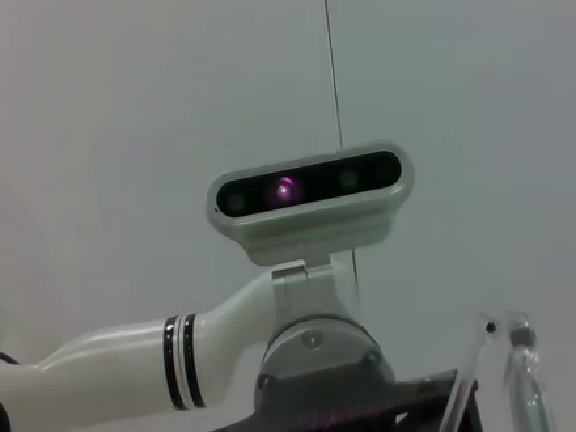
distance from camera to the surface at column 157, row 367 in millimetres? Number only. 479
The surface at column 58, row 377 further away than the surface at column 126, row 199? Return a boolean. false
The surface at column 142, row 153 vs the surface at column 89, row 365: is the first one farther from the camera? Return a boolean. true
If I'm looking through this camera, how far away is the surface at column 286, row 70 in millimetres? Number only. 825
